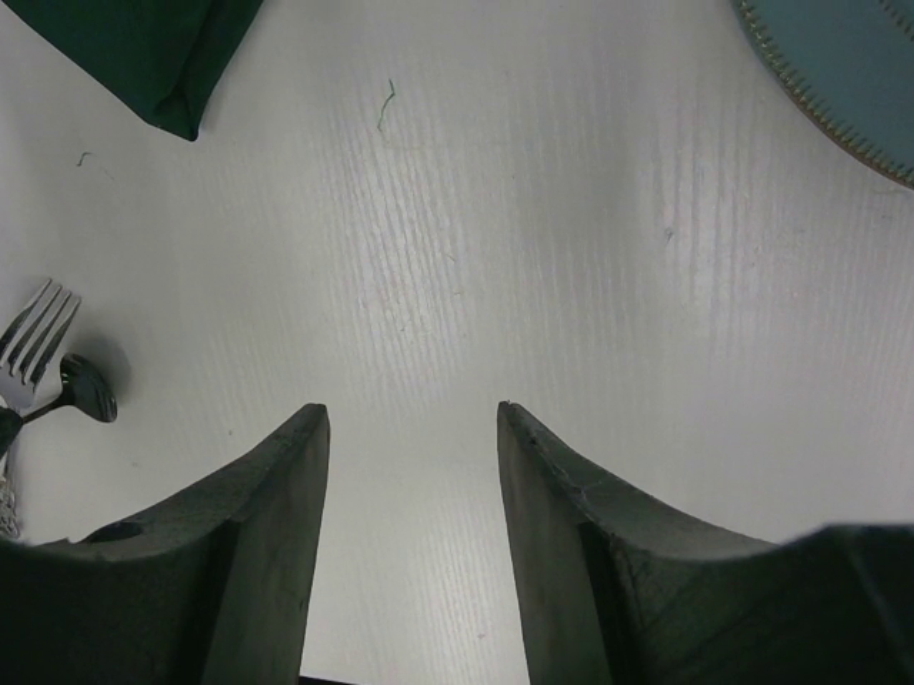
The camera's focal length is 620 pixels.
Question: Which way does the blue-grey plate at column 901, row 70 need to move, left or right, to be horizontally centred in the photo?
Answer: left

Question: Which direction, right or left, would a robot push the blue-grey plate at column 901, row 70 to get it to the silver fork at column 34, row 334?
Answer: left

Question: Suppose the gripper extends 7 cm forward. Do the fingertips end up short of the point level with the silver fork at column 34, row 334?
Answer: yes

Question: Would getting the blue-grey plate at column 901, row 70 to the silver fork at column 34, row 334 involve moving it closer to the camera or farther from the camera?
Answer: farther

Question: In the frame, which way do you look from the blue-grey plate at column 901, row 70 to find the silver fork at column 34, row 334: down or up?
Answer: down

